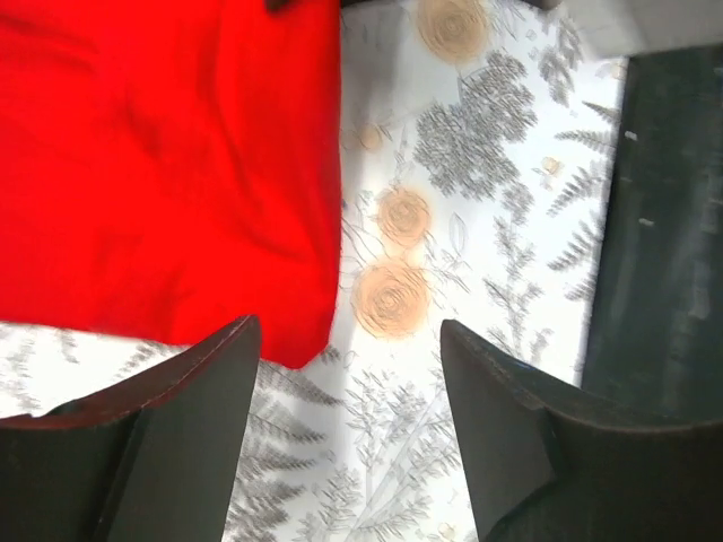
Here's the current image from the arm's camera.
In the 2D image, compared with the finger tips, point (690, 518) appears lower.
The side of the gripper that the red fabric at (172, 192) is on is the left.
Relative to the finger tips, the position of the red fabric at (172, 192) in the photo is higher.
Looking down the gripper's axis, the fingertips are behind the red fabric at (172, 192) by 68 mm.
